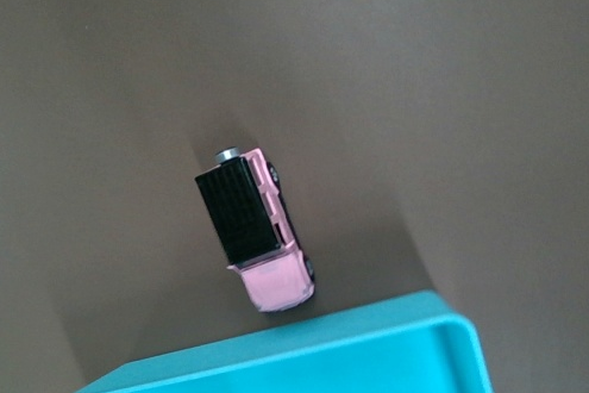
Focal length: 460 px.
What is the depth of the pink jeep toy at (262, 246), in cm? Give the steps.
Physical span ≈ 12.9 cm
Edge pixels: (226, 151), (286, 307)
Apparent span = √((286 − 226)² + (307 − 151)²) = 167 px
Distance from the camera = focal length × physical span ÷ apparent span = 460 × 12.9 ÷ 167 = 35.5 cm
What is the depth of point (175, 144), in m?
0.385
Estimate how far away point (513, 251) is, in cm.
34.6
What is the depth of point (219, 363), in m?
0.301
